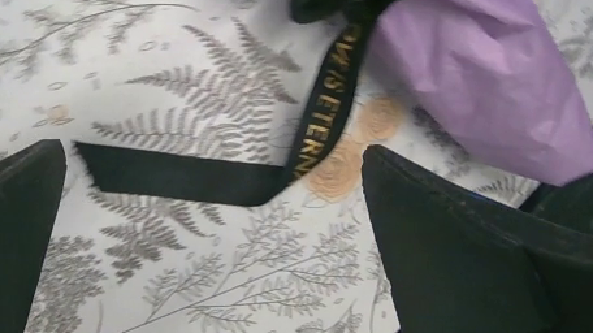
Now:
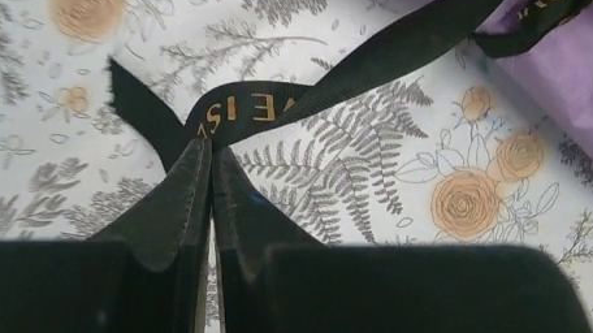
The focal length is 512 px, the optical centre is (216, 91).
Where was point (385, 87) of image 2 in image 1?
[257, 55]
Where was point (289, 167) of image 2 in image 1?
[162, 135]
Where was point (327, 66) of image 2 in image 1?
[199, 34]
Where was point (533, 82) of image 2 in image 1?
[387, 46]
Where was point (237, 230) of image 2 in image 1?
on the gripper
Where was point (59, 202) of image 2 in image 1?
out of view
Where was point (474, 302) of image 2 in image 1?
on the gripper
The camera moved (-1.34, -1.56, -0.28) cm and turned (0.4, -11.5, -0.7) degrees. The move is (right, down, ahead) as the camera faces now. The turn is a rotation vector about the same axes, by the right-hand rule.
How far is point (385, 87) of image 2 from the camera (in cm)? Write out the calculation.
Match in image 1: (257, 55)
Lens distortion: small
Without the rotation = (257, 55) rotated by (-0.4, 11.5, 0.7) degrees = (364, 58)
Shift in y = 58 - 87 = -29 px
Pixels from centre = 58 - 91 = -33 px
Depth = (focal length * move down - pixels from centre * move ahead) / shift = (512 * (-1.56) - (-33) * (-0.28)) / (-29) = (-798.72 - 9.24) / (-29) = -807.96 / (-29) = 27.9 cm
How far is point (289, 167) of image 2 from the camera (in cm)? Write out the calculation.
Match in image 1: (162, 135)
Lens distortion: small
Without the rotation = (162, 135) rotated by (-0.4, 11.5, 0.7) degrees = (265, 139)
Shift in y = 139 - 167 = -28 px
Pixels from centre = 139 - 91 = 48 px
Depth = (focal length * move down - pixels from centre * move ahead) / shift = (512 * (-1.56) - 48 * (-0.28)) / (-28) = (-798.72 - (-13.44)) / (-28) = -785.28 / (-28) = 28.0 cm
